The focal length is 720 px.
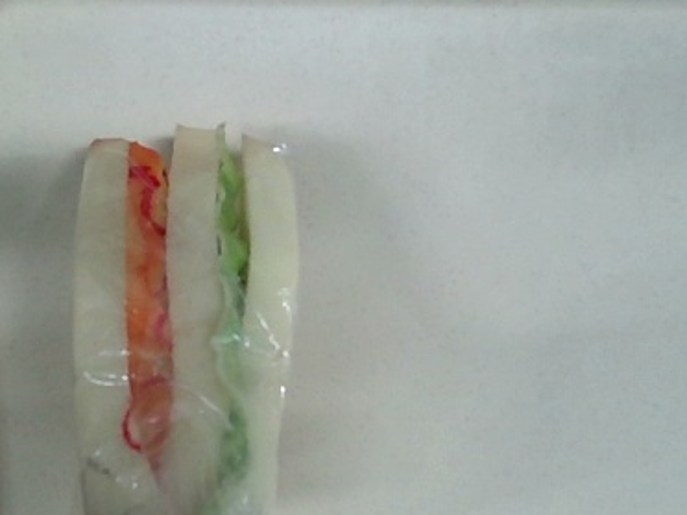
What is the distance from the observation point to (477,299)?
23.7 cm

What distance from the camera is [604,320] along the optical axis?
0.246 meters

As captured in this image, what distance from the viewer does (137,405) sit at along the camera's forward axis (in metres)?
0.127

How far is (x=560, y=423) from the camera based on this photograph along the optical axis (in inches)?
9.89

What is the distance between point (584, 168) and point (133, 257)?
152 mm

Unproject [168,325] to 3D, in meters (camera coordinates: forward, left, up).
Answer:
(0.136, 0.034, -0.013)

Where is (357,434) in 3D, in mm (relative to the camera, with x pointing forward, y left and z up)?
(240, -4, -58)

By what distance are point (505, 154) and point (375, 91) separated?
0.046 m

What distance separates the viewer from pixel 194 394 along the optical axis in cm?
12.9

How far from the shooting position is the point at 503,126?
22.7 cm

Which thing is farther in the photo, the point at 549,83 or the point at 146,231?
the point at 549,83

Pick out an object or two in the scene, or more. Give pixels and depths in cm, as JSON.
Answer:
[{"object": "tray", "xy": [577, 244], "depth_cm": 23.9}, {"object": "sandwich", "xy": [180, 336], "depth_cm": 13.5}]

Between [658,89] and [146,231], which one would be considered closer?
[146,231]

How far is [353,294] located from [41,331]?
0.098m

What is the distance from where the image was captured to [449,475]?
0.249m

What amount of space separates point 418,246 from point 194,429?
4.76 inches

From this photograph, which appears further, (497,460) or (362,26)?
(497,460)

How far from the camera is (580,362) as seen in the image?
0.248 meters
